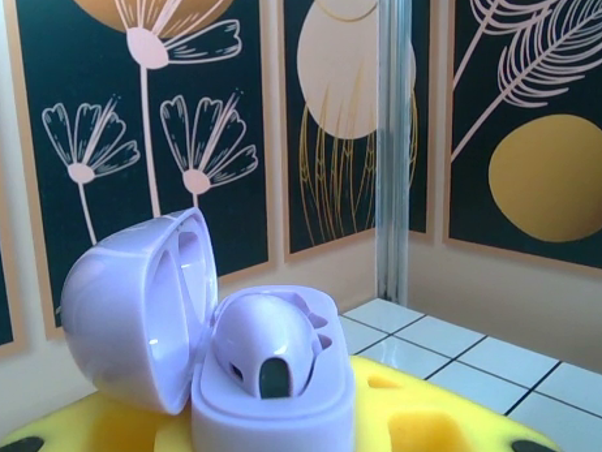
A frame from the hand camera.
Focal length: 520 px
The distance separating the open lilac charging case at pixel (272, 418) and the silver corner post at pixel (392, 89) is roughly 0.855 metres.
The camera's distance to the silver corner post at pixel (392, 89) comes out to 0.862 metres.
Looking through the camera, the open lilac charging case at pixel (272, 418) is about 0.060 metres away.
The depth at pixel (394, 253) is 0.931 metres.
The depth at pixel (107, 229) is 0.573 metres.
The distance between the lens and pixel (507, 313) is 0.820 metres.
